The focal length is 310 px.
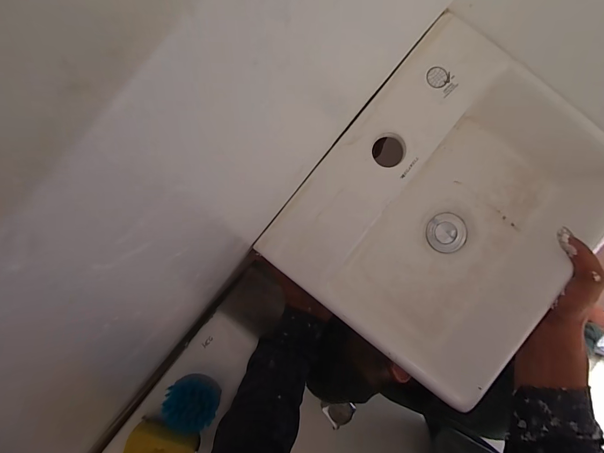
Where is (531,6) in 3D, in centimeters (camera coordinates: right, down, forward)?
(22.1, -21.3, 29.8)

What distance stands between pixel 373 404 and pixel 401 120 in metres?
0.717

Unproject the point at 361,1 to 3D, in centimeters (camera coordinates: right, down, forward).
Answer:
(5.9, -22.4, 30.8)

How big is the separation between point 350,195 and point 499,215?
0.229m

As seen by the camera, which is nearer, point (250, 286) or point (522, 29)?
point (522, 29)

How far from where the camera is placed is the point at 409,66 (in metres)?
0.338

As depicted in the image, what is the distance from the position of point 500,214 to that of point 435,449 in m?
0.653

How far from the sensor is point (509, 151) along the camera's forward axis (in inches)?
15.97

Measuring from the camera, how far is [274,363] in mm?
391

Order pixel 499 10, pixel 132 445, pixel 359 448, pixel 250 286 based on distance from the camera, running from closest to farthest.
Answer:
1. pixel 499 10
2. pixel 132 445
3. pixel 250 286
4. pixel 359 448

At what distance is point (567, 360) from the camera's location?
323mm

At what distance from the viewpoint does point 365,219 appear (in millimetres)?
328

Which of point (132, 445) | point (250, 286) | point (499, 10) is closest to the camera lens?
point (499, 10)

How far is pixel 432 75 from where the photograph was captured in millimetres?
335

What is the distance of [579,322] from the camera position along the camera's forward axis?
0.322 meters

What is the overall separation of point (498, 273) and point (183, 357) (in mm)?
426

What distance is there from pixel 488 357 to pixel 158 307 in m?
0.391

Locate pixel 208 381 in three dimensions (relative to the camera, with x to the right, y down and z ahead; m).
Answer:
(-0.121, 0.201, 0.400)

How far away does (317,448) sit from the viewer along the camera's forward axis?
73.8 cm

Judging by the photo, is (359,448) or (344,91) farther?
(359,448)

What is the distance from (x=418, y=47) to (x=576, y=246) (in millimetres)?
273

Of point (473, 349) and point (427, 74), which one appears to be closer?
point (427, 74)

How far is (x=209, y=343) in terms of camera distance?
0.409m
